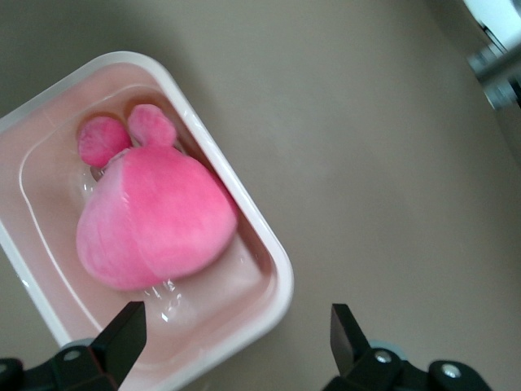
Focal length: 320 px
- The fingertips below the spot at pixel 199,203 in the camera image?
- yes
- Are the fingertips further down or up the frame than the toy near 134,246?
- down
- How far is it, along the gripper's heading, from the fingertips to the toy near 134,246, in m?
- approx. 0.136 m
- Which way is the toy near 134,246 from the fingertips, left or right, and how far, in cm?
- left: 10.9 cm
